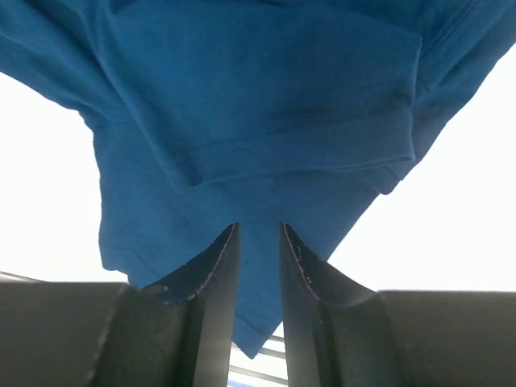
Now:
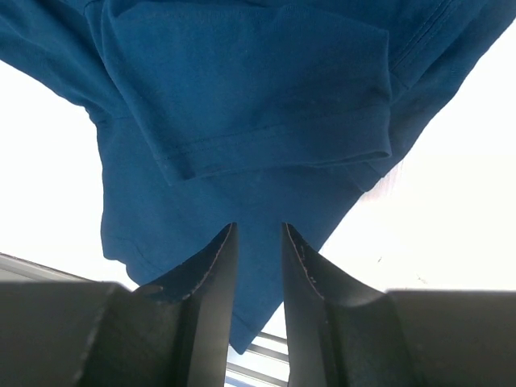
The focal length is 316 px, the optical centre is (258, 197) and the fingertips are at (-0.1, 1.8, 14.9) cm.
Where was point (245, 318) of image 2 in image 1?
[254, 322]
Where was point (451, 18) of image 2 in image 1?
[475, 20]
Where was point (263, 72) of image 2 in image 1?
[282, 76]
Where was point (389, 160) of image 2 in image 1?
[410, 163]
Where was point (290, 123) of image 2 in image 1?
[308, 127]
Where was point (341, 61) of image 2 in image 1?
[367, 65]
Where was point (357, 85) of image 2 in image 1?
[381, 89]
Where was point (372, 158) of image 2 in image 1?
[394, 162]
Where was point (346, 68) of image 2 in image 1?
[372, 72]
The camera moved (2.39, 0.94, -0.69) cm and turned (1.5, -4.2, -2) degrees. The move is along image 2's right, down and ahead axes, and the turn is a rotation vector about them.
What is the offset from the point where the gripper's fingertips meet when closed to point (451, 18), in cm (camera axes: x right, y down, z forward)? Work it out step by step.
In image 1: (475, 20)
Lens distortion: small
With the camera's turn undone = (475, 20) rotated by (-1.5, 4.2, 2) degrees = (514, 30)
Shift in x = 514 − 451 = 63 px
Pixels from centre = 514 − 258 = 256 px
Depth = (focal length × move right − pixels from centre × move ahead) / shift = (316 × 2.39 − 256 × (-0.69)) / 63 = (755.24 − (-176.64)) / 63 = 931.88 / 63 = 14.8 cm
Right of the camera = (x − centre x) × depth / focal length = (451 − 258) × 14.8 / 316 = 9.0 cm
Down from the camera = (y − centre y) × depth / focal length = (18 − 197) × 14.8 / 316 = -8.4 cm
From the fingertips = (right, down, depth) − fingertips = (9.0, -8.4, 14.8) − (-0.1, 1.8, 14.9) = (9.1, -10.2, -0.1) cm
Is that point where the fingertips would close? no
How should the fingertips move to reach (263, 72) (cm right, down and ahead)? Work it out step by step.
In image 1: (282, 76)
Lens distortion: small
With the camera's turn undone = (282, 76) rotated by (-1.5, 4.2, 2) degrees = (309, 86)
Shift in x = 309 − 263 = 46 px
Pixels from centre = 309 − 258 = 51 px
Depth = (focal length × move right − pixels from centre × move ahead) / shift = (316 × 2.39 − 51 × (-0.69)) / 46 = (755.24 − (-35.19)) / 46 = 790.43 / 46 = 17.2 cm
Right of the camera = (x − centre x) × depth / focal length = (263 − 258) × 17.2 / 316 = 0.3 cm
Down from the camera = (y − centre y) × depth / focal length = (72 − 197) × 17.2 / 316 = -6.8 cm
From the fingertips = (right, down, depth) − fingertips = (0.3, -6.8, 17.2) − (-0.1, 1.8, 14.9) = (0.4, -8.6, 2.3) cm
Is that point where the fingertips would close? no
